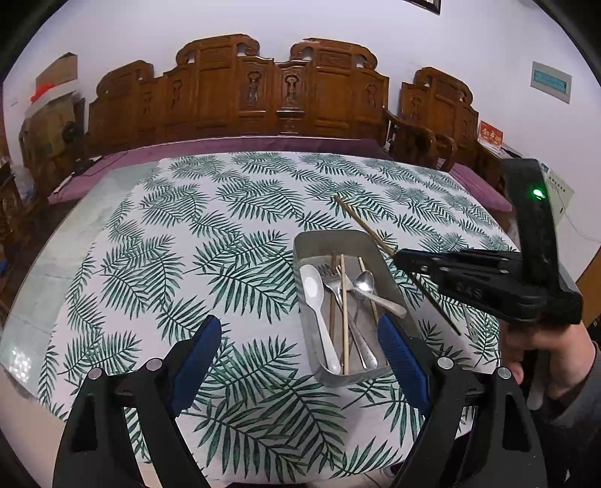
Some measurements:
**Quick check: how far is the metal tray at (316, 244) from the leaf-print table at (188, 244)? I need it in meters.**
Approx. 0.225 m

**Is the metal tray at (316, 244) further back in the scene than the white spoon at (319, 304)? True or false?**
True

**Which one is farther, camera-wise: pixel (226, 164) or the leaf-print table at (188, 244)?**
Pixel (226, 164)

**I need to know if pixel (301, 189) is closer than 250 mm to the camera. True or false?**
False

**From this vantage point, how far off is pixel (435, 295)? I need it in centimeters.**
Approx. 33.4 cm

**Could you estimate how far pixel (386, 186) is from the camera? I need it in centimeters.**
Approx. 59.5 cm

